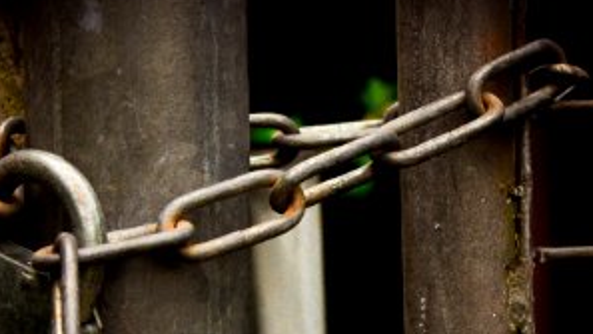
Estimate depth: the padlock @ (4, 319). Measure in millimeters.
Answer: 331 mm
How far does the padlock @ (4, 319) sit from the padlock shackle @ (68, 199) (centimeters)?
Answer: 4.9 cm
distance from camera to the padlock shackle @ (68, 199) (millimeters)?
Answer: 317 mm
